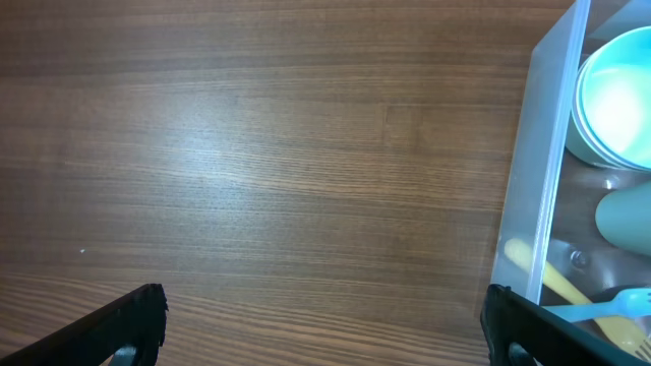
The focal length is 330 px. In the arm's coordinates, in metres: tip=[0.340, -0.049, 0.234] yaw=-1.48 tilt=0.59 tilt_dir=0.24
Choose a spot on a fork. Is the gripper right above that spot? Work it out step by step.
Fork: pixel (620, 329)
Going straight down, the gripper lands at: (348, 247)
Gap right in the picture ~ 0.247 m
Gap up in the picture ~ -0.070 m
Picture right, in the arm's axes = (cos(yaw), sin(yaw)) = (cos(-1.48), sin(-1.48)) = (0.091, -0.996)
Picture up, in the arm's axes = (-sin(yaw), cos(yaw)) = (0.996, 0.091)
Move = gap right * picture right + gap up * picture up = 0.247 * (0.091, -0.996) + (-0.070) * (0.996, 0.091) = (-0.047, -0.252) m
New position = tip + move = (0.340, -0.049) + (-0.047, -0.252) = (0.293, -0.301) m
Length of the move = sqrt((-0.047)**2 + (-0.252)**2) = 0.256 m
Lined up (within 0.02 m)? 0.256 >= 0.02, so no
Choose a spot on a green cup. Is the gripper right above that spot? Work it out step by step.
Green cup: pixel (623, 218)
Going straight down, the gripper lands at: (348, 247)
Gap right in the picture ~ 0.235 m
Gap up in the picture ~ 0.030 m
Picture right, in the arm's axes = (cos(yaw), sin(yaw)) = (cos(-1.48), sin(-1.48)) = (0.091, -0.996)
Picture up, in the arm's axes = (-sin(yaw), cos(yaw)) = (0.996, 0.091)
Move = gap right * picture right + gap up * picture up = 0.235 * (0.091, -0.996) + 0.030 * (0.996, 0.091) = (0.051, -0.231) m
New position = tip + move = (0.340, -0.049) + (0.051, -0.231) = (0.391, -0.280) m
Length of the move = sqrt(0.051**2 + (-0.231)**2) = 0.237 m
Lined up (within 0.02 m)? 0.237 >= 0.02, so no
